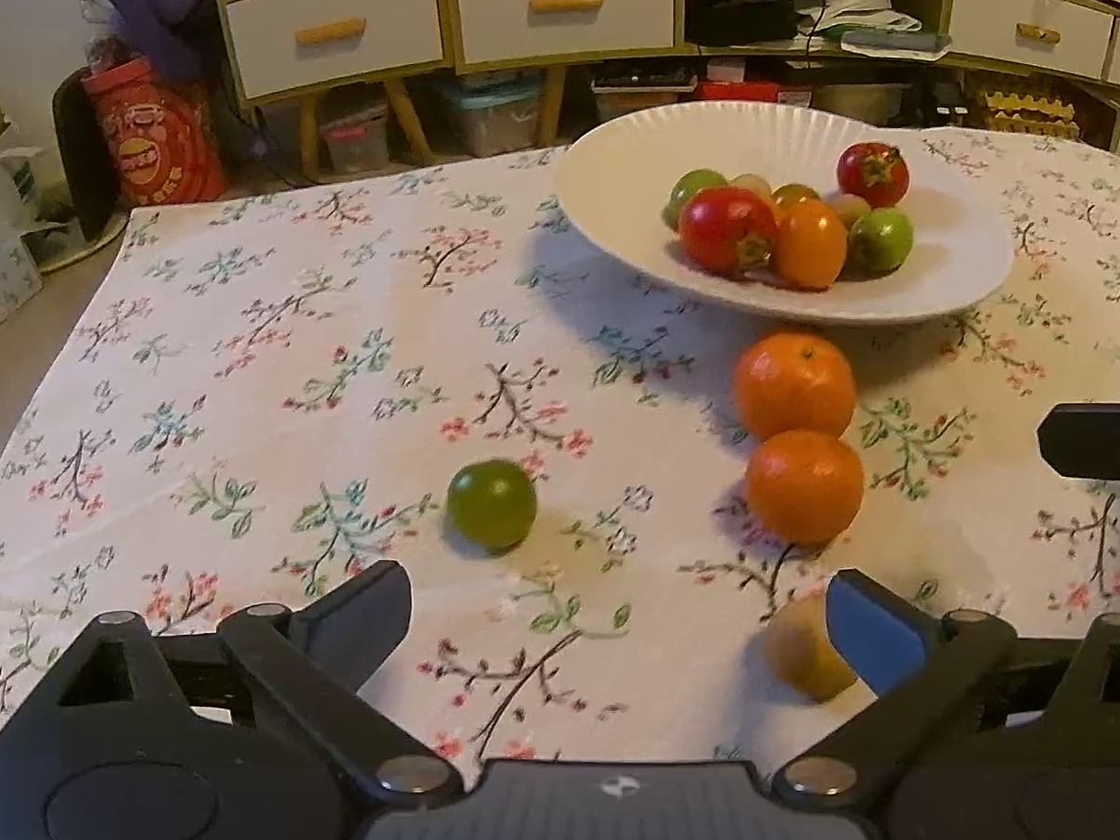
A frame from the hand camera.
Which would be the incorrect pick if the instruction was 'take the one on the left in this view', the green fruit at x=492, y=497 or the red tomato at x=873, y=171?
the red tomato
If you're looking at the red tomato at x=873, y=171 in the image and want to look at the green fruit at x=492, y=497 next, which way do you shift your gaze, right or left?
left
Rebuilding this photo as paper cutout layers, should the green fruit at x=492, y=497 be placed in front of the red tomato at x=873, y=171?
yes
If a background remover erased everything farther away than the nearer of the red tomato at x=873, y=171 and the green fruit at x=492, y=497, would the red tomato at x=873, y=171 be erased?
yes
